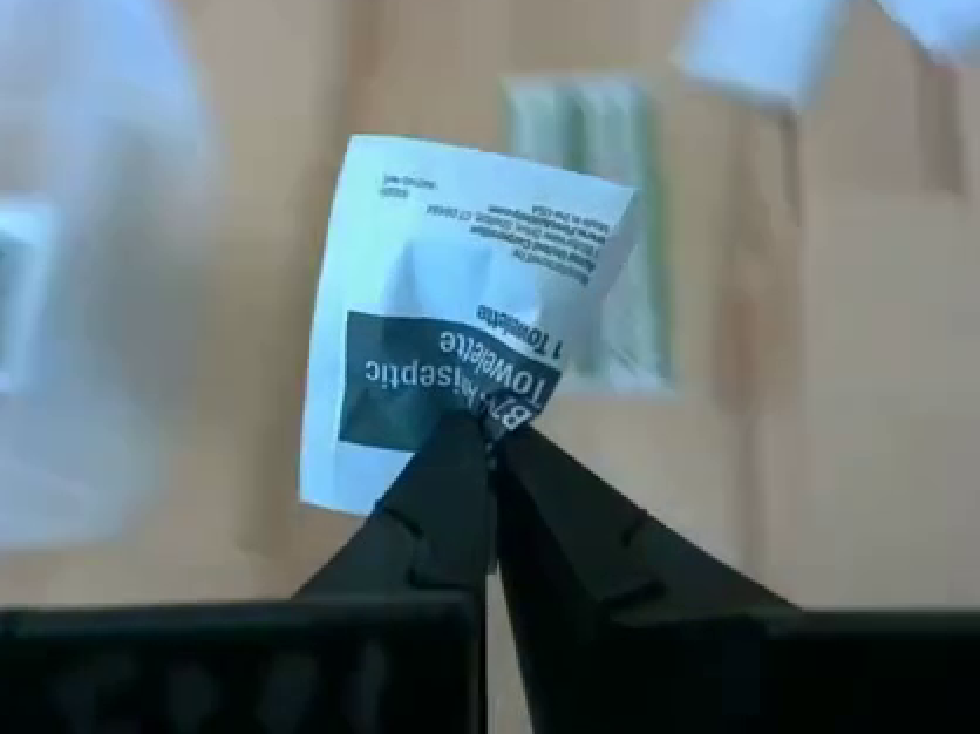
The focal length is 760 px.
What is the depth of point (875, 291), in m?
0.190
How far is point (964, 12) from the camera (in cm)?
21.5
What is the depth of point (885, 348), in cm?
18.5
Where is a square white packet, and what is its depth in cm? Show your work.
Position in the image: (458, 313)
Edge pixels: (314, 313), (574, 361)
Apparent span = √((574 - 314)² + (361 - 313)²) = 264 px
Real span ≈ 3.7 cm
Distance = focal length × real span / apparent span = 760 × 3.7 / 264 = 10.7 cm
